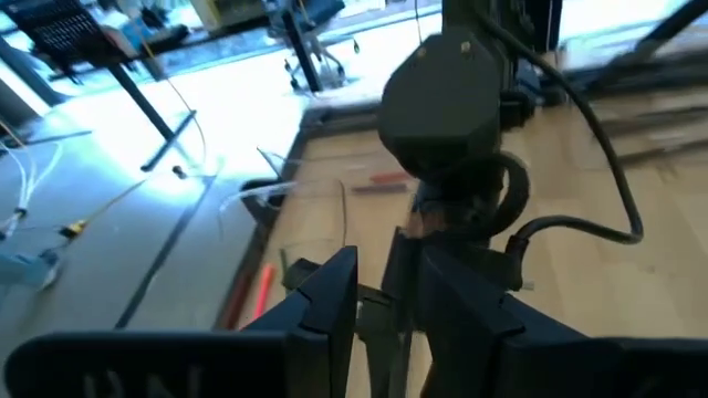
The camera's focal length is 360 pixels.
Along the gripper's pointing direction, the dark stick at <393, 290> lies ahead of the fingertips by 8.4 cm.
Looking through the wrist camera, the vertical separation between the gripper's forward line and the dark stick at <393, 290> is 6.5 cm down.
